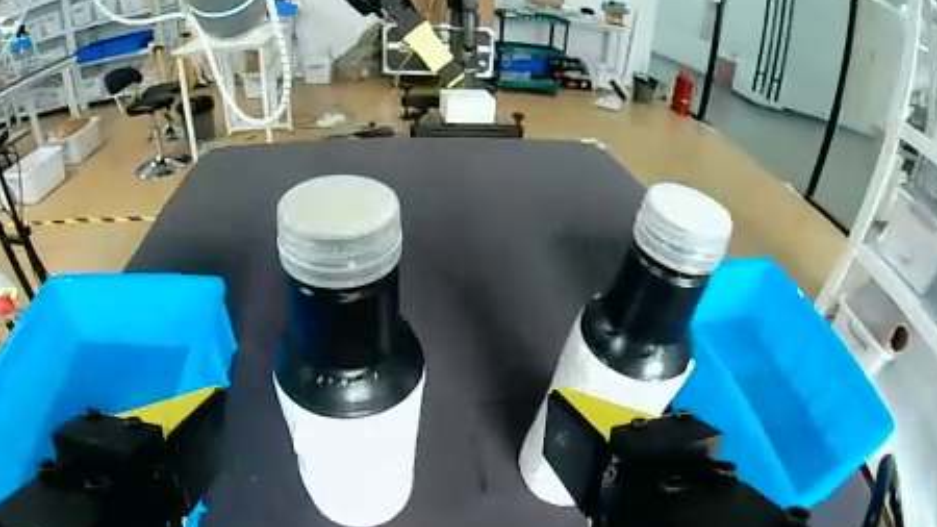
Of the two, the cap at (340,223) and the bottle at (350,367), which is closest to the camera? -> the cap
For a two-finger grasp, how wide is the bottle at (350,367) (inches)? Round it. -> 2 in
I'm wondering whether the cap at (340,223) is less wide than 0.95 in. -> nope
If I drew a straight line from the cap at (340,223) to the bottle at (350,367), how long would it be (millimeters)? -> 53 mm
